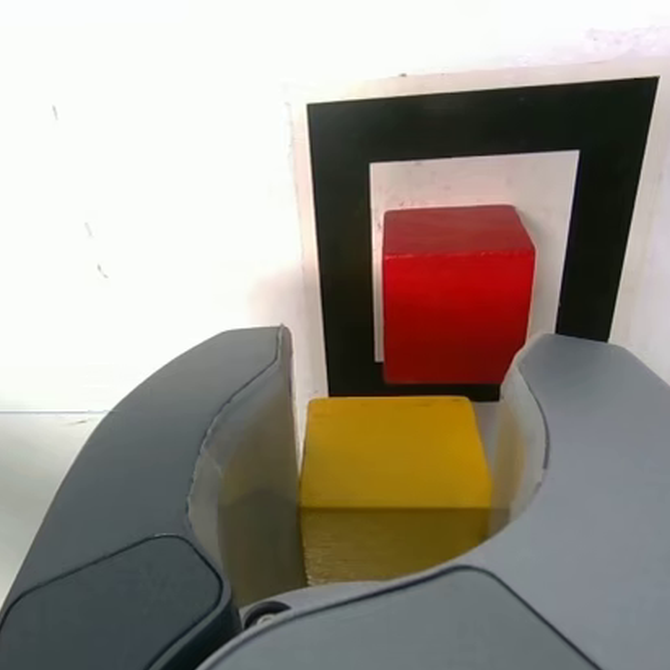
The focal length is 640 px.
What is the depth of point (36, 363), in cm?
25.2
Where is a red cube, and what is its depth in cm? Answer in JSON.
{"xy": [456, 264], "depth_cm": 16.8}
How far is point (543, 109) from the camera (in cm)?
18.1
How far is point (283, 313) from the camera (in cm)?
22.6
